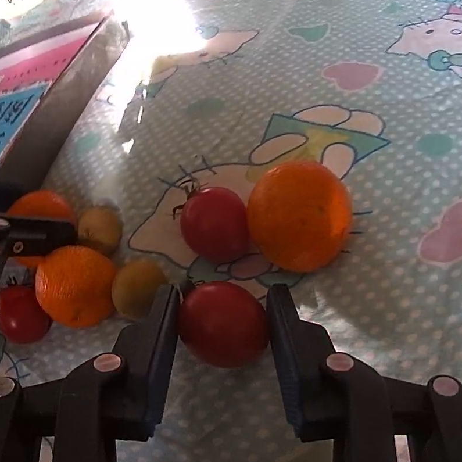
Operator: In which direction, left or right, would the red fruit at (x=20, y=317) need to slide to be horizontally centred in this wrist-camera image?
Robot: right
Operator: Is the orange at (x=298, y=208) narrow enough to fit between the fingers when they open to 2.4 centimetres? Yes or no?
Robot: no
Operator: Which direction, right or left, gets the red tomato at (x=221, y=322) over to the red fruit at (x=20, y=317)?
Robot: left
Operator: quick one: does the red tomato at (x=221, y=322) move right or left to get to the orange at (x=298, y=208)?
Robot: right
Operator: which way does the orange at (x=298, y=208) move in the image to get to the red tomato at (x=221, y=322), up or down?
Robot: down
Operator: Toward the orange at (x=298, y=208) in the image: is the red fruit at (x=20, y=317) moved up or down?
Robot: up
